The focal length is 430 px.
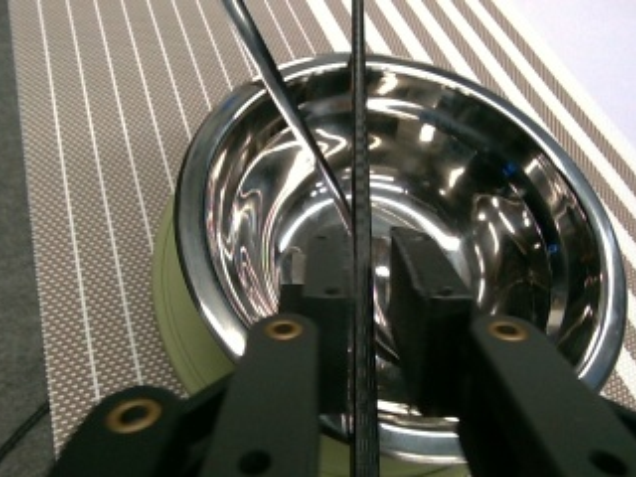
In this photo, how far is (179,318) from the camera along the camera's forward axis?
14.7cm

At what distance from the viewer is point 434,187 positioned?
0.592ft

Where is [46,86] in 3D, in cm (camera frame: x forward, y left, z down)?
(19.4, 12.1, -6.8)

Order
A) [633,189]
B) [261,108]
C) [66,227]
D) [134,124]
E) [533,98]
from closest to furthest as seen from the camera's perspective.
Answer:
[261,108] → [66,227] → [134,124] → [633,189] → [533,98]

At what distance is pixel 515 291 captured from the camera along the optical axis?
155 millimetres

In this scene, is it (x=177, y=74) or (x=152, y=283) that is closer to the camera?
(x=152, y=283)

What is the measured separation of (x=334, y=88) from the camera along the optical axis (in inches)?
6.22

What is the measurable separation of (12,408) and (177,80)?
73.9 cm

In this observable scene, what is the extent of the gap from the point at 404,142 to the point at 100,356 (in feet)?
0.447

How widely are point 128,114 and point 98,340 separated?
10.2 cm

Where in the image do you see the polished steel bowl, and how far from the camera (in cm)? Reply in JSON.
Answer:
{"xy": [436, 171], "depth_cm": 17.8}

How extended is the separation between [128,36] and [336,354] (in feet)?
0.697

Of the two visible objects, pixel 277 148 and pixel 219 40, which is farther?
pixel 219 40

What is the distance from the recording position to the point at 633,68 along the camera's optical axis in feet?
0.941

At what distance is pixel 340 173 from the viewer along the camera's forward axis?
17.5 centimetres

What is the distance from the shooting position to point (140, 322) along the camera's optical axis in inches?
5.95

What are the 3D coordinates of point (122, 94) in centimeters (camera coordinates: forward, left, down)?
(19.9, 9.0, -6.6)

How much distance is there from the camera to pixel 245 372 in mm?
61
